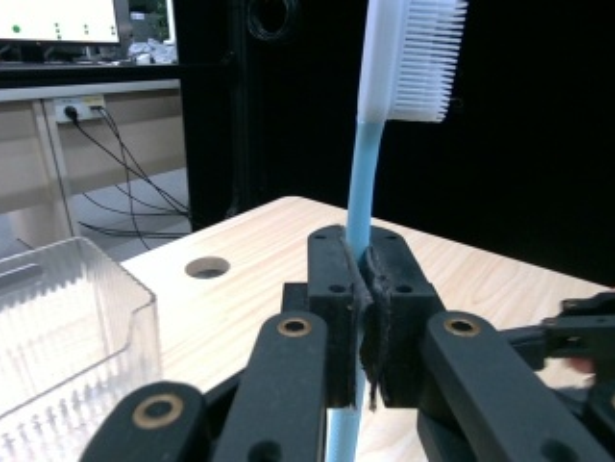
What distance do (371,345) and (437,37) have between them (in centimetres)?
6.6

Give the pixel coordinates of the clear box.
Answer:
(16, 337)

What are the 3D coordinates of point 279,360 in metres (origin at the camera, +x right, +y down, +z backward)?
(-0.004, 0.020, -0.064)

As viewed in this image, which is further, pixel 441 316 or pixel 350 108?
pixel 350 108

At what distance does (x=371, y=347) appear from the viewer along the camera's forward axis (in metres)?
0.086

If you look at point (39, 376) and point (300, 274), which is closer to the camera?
point (39, 376)

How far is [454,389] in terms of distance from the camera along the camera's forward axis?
0.061m

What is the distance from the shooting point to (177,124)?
170.2 centimetres

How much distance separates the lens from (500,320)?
1.304ft

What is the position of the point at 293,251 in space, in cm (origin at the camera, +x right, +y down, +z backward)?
(-1.7, 2.4, -50.5)

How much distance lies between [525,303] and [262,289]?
275 mm

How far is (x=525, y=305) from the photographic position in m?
0.423

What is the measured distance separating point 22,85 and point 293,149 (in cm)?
74.8

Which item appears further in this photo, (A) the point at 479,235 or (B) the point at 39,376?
(A) the point at 479,235

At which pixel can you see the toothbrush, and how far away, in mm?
(364, 183), 95 mm

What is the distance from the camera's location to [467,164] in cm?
103.8

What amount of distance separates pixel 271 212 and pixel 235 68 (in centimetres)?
89.2

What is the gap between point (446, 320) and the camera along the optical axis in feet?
0.242

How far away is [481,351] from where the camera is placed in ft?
0.213
